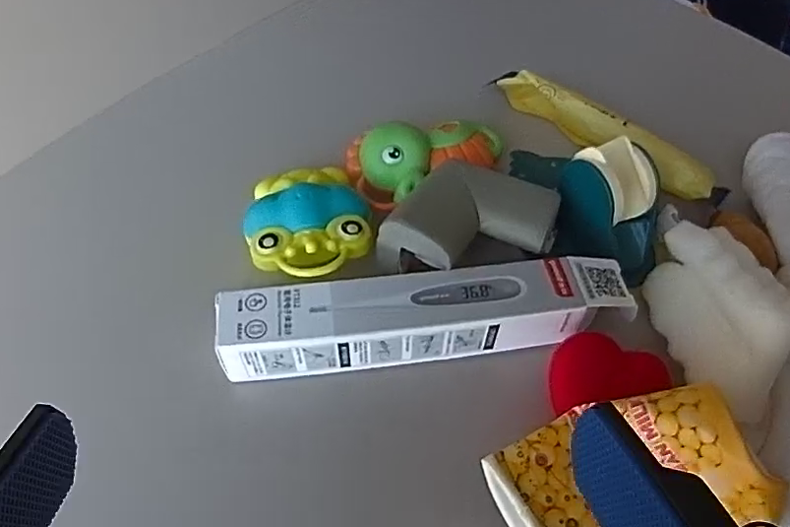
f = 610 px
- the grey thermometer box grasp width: 1.3 inches
